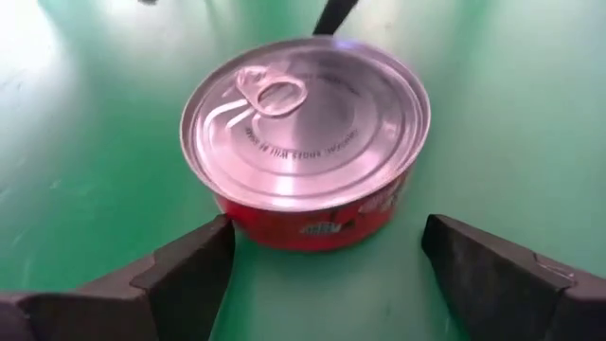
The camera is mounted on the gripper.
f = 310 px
I want to know the distance between the gripper fingertips and the red-labelled tin @ (306, 119). Answer in mm.
The gap is 40 mm.
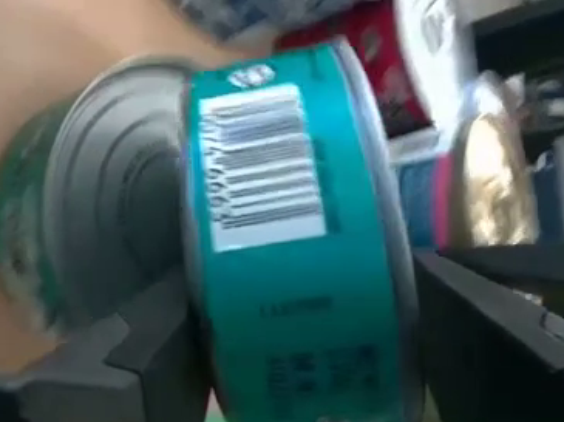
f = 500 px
I want to know the distance between the gripper fingertips and the barcode @ (257, 152). Answer in mm.
The gap is 39 mm.
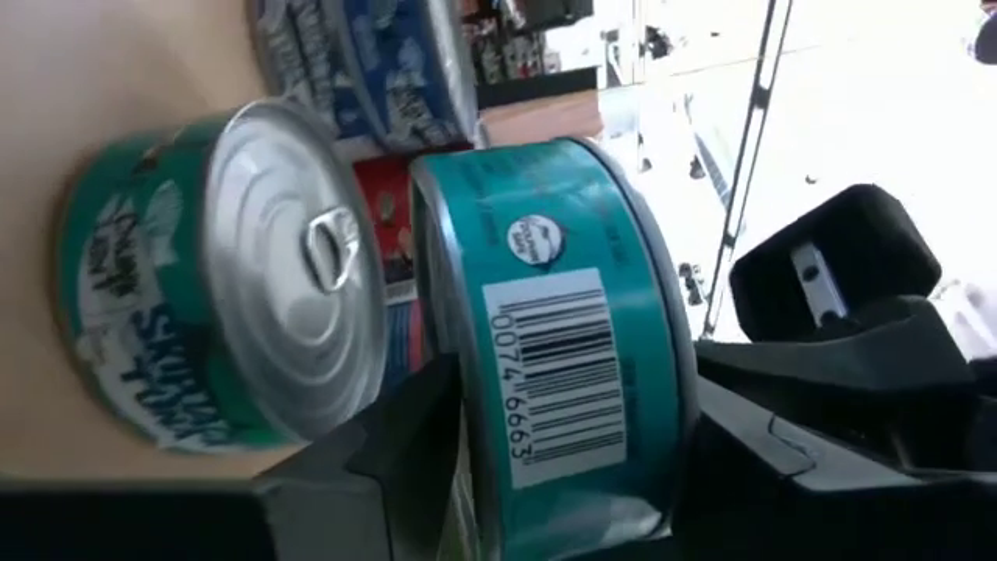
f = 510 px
I want to know the distance between the gripper fingertips and the metal can @ (549, 281). Answer in mm.
The gap is 39 mm.
